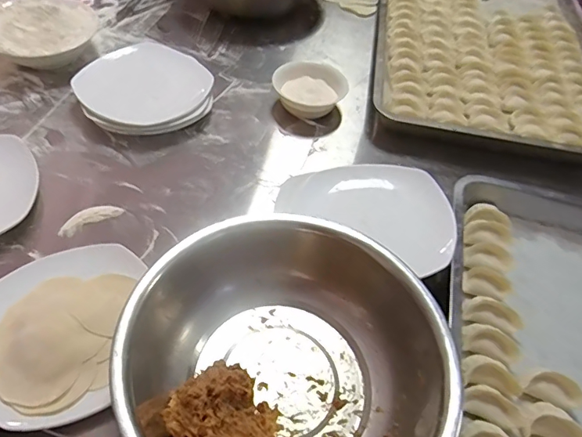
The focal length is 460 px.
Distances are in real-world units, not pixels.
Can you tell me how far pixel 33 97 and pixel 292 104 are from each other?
38.1cm

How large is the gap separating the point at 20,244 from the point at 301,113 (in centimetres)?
41.5

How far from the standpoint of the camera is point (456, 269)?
0.492 metres

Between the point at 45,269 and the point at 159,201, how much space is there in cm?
15.6

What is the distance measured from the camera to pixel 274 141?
2.164ft

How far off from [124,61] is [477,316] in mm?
570

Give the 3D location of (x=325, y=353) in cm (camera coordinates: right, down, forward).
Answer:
(3.5, 13.7, 46.8)

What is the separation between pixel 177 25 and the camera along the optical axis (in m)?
0.832

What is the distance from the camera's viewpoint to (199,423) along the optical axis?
361 millimetres

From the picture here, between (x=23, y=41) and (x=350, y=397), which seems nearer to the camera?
(x=350, y=397)

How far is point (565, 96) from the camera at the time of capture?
759mm

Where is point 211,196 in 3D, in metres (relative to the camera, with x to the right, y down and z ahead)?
(-0.103, -0.027, 0.588)

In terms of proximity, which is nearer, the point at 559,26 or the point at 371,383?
the point at 371,383

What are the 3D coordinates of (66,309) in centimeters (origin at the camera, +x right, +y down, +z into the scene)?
(-22.4, 9.1, 44.3)

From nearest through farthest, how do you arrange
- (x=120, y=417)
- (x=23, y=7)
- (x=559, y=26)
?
(x=120, y=417), (x=23, y=7), (x=559, y=26)

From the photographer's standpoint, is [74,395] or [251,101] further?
[251,101]

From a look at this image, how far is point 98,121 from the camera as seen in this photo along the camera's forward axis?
0.613 meters

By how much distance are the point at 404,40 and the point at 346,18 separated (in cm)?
13.6

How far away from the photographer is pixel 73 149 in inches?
24.18

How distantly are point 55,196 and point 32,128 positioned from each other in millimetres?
142

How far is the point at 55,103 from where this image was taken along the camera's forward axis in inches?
26.10

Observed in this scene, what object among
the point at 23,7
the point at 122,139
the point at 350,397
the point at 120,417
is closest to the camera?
the point at 120,417

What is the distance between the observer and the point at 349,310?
1.539ft
